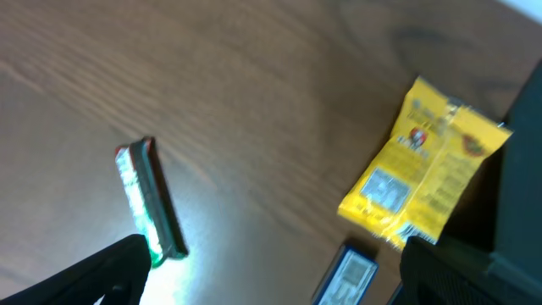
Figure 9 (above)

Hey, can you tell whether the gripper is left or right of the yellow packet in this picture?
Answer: Left.
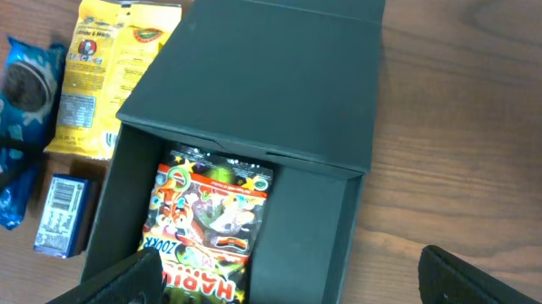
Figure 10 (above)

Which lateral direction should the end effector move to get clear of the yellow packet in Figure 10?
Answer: Right.
